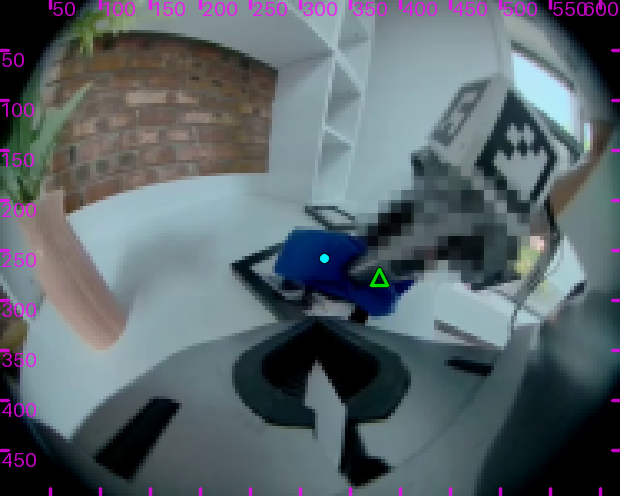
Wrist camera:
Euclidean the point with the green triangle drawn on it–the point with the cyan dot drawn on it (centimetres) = 5
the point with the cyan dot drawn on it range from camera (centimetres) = 14
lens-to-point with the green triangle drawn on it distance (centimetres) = 12
